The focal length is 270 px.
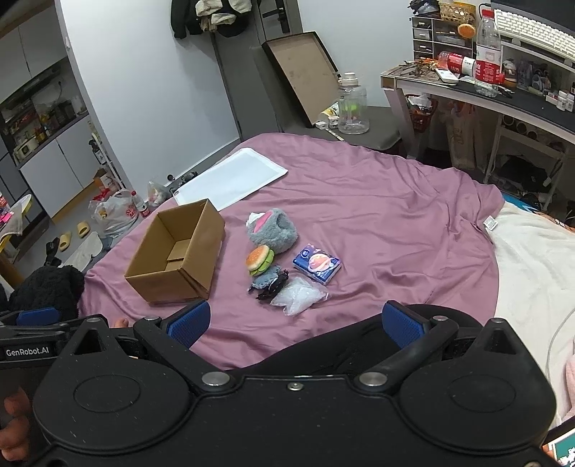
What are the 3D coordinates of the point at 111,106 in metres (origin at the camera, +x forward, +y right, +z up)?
(1.150, -1.062, 0.755)

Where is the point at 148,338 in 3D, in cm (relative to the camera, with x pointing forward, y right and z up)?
(7.1, -4.6, -3.2)

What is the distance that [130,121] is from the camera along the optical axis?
4.216 feet

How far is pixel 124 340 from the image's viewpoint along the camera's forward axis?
0.240 feet

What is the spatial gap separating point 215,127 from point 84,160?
1.515m

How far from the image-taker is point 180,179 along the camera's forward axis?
162.8cm

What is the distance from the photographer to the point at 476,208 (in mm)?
485

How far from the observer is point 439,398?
45 mm

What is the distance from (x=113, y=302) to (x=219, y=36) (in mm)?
1729

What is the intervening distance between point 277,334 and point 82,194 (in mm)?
2707

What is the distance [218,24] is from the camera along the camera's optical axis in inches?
43.55

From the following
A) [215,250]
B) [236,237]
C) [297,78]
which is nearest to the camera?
[215,250]

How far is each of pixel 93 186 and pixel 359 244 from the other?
2.694 m

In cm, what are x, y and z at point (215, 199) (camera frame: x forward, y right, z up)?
(70.2, -21.6, 10.1)

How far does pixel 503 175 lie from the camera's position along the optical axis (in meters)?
0.776

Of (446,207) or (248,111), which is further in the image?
(248,111)

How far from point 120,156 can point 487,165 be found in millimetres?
1863

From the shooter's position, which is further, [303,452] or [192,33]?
[192,33]

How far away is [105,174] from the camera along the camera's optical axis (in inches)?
65.83

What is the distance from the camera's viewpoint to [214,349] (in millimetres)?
391

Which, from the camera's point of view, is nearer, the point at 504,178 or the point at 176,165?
the point at 504,178

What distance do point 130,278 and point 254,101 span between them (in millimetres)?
1550

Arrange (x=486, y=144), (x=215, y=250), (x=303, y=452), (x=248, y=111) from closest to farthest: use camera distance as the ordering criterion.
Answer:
(x=303, y=452)
(x=215, y=250)
(x=486, y=144)
(x=248, y=111)
